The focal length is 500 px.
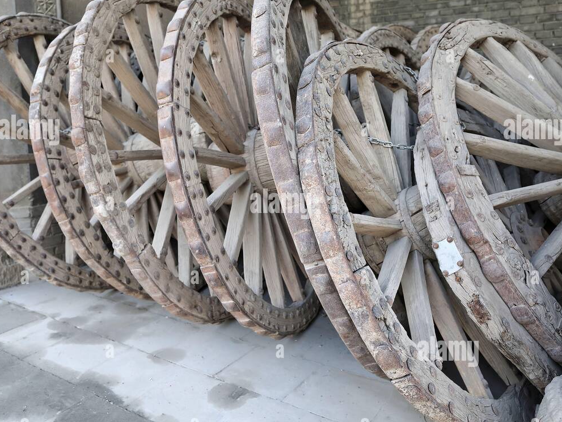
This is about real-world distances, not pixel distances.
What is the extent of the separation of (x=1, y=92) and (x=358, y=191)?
317cm

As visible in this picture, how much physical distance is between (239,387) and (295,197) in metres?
1.35

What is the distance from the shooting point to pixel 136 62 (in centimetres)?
463

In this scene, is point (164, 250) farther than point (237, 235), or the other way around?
point (164, 250)

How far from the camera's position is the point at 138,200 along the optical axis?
131 inches

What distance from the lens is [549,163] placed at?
2.60m

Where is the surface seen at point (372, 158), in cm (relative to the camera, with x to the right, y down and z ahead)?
(45, -26, 247)

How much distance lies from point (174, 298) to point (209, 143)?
1053 millimetres

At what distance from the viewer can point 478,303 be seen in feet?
6.71

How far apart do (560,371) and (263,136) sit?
5.43 feet

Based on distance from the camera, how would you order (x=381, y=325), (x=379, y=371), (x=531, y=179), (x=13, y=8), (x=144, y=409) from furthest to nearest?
(x=13, y=8) > (x=531, y=179) > (x=144, y=409) > (x=379, y=371) > (x=381, y=325)

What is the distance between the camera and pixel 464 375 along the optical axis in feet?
7.30

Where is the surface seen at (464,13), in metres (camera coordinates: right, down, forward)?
(2.68, -2.87, 7.49)

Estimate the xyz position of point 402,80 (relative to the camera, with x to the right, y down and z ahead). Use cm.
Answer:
(67, -71, 278)

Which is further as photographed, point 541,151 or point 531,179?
point 531,179

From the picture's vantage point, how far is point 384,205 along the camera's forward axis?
243 cm

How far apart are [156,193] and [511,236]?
9.21 ft

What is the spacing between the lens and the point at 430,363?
6.27 ft

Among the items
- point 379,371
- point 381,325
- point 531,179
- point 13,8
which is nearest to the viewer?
point 381,325

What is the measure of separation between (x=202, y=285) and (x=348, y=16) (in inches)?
232

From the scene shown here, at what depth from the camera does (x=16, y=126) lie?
4.28 metres

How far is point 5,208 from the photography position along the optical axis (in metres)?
3.77

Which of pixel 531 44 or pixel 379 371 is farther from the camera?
pixel 531 44
